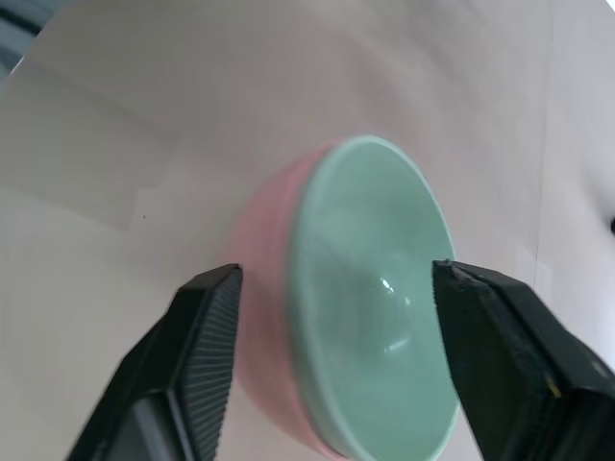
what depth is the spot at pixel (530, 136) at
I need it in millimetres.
404 mm.
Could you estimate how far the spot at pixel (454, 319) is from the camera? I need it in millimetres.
86 mm.
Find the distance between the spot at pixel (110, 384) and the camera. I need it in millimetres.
61 mm.
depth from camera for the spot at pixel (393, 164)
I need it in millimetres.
165 mm.
